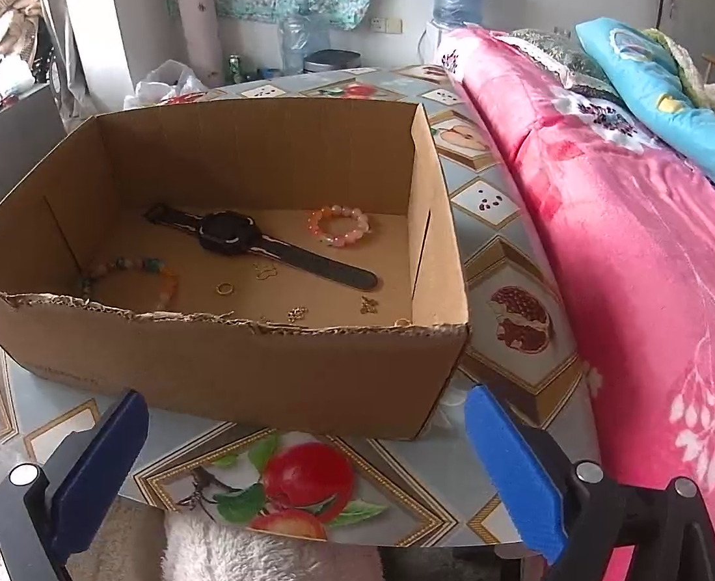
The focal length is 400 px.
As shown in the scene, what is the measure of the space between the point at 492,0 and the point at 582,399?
2182mm

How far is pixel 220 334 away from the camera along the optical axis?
147 millimetres

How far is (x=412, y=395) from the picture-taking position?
17.6 cm

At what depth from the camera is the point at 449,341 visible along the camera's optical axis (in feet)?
0.47

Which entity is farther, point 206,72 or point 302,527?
point 206,72

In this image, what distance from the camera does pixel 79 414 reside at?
0.696ft

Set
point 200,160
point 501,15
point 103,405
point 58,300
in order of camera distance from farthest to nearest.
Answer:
point 501,15, point 200,160, point 103,405, point 58,300

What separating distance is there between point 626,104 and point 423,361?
0.77m

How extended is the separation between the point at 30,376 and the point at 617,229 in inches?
20.24

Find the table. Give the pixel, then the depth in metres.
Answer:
(516, 268), 0.315 metres

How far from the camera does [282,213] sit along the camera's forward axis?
357 mm

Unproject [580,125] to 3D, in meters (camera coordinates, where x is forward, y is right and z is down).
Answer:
(0.464, 0.319, -0.223)

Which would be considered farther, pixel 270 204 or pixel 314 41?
pixel 314 41

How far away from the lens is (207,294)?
0.29 meters

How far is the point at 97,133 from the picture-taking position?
0.29m

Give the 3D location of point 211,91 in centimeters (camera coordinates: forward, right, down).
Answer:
(58.1, -23.8, -33.7)

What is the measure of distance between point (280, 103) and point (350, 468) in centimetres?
26.7

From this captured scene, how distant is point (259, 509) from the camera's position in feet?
0.62
